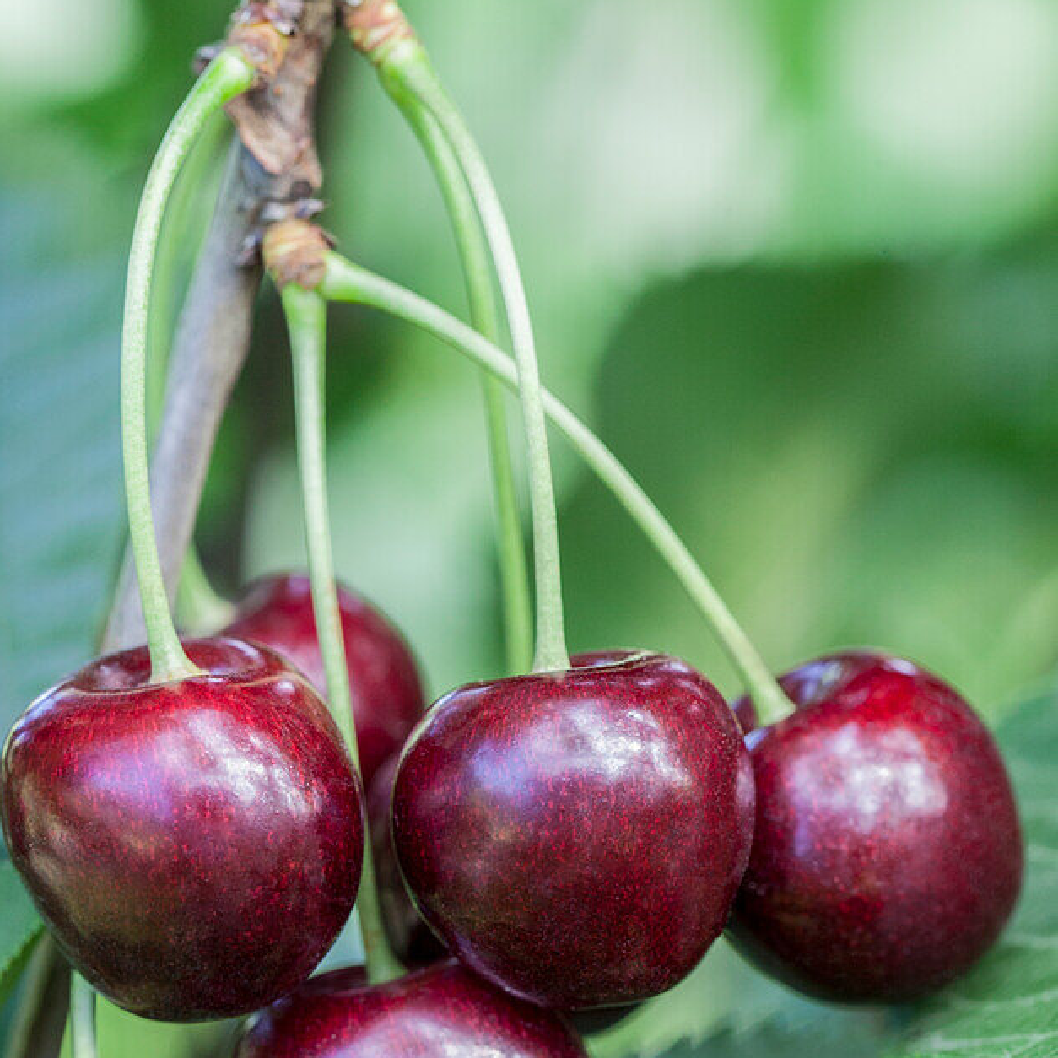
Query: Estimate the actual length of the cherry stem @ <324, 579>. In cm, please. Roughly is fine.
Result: Approximately 5 centimeters.
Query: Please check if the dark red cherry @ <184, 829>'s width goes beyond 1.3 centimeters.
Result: Yes.
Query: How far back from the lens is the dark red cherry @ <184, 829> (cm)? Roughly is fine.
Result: Approximately 19 centimeters.
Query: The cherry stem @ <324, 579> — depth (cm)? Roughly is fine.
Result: Approximately 21 centimeters.
